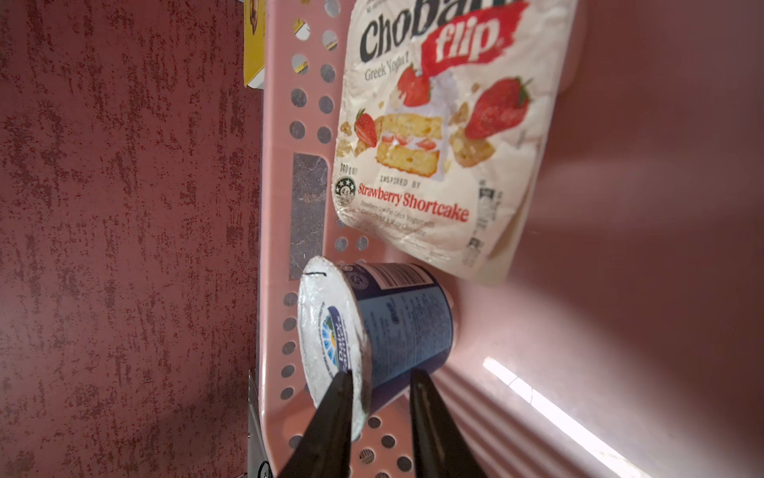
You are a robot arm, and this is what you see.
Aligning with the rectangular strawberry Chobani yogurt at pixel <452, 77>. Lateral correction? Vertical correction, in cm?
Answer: right: 2.4, then up: 9.2
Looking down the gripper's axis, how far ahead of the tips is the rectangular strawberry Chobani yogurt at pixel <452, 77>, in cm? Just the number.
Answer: 3.7
